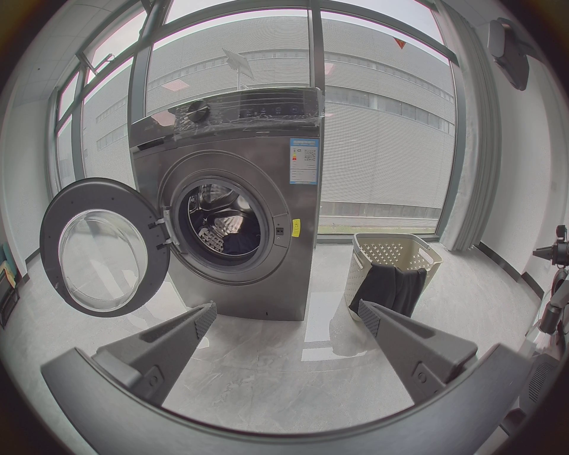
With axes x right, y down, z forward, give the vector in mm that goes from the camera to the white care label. [43, -182, 335]
